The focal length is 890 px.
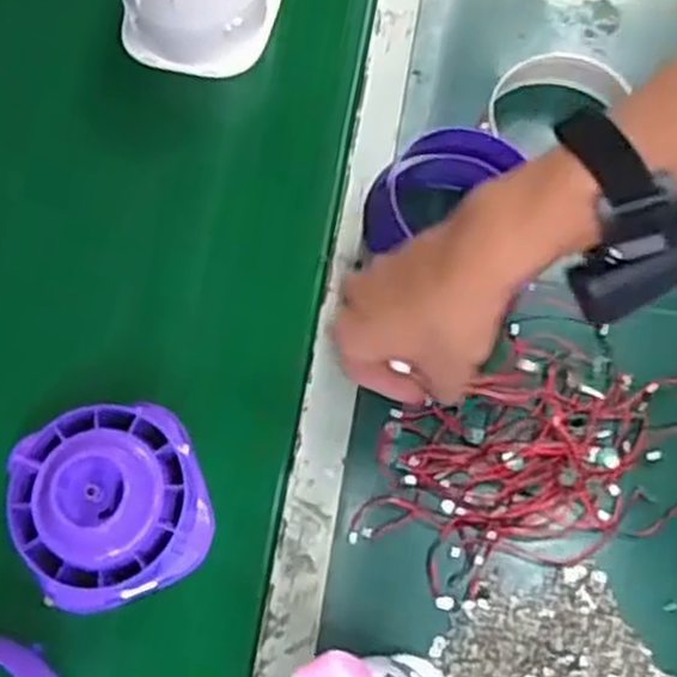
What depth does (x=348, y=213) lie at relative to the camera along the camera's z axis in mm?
723

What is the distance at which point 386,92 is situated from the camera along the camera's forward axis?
777 mm

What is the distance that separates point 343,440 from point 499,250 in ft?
0.945

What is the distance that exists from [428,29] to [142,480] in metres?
0.460

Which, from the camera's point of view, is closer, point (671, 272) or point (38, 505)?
point (671, 272)

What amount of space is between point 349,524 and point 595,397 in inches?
7.85

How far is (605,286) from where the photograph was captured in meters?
0.443

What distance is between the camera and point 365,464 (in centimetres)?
66.3

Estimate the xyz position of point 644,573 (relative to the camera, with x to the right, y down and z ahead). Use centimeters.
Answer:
(20.8, 16.0, 64.1)

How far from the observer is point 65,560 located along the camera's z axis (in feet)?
2.028

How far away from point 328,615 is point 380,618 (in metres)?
0.036

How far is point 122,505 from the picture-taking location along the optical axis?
621 millimetres

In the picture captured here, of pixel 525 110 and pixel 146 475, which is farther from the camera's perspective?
pixel 525 110

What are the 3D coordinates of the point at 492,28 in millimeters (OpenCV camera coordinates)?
(136, -275, 785)

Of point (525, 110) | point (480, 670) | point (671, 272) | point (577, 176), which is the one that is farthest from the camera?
point (525, 110)

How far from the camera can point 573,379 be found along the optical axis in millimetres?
670

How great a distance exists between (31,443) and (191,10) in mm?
371

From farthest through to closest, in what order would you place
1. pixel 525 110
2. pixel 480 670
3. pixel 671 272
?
1. pixel 525 110
2. pixel 480 670
3. pixel 671 272

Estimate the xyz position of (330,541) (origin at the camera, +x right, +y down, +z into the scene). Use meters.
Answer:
(-0.006, 0.144, 0.650)

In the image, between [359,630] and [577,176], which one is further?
[359,630]

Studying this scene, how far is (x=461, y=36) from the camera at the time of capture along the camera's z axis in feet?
2.560

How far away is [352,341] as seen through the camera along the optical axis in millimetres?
481

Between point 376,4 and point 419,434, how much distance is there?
0.397 metres
